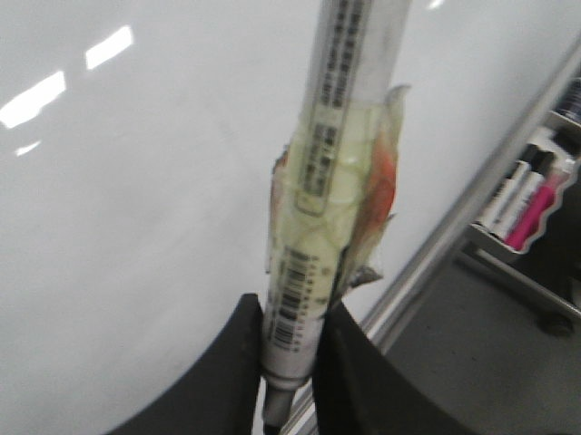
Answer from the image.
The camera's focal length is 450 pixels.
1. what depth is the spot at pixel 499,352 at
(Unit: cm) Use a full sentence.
The camera is separated from the spot at pixel 499,352 by 106.3 cm.
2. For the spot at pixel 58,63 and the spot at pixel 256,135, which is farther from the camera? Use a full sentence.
Out of the spot at pixel 58,63 and the spot at pixel 256,135, the one further from the camera is the spot at pixel 256,135.
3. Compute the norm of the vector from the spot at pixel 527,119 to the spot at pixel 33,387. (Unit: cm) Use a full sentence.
The straight-line distance between the spot at pixel 527,119 and the spot at pixel 33,387 is 34.6 cm.
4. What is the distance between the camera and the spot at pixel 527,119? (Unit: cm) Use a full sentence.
The spot at pixel 527,119 lies at roughly 33.7 cm from the camera.
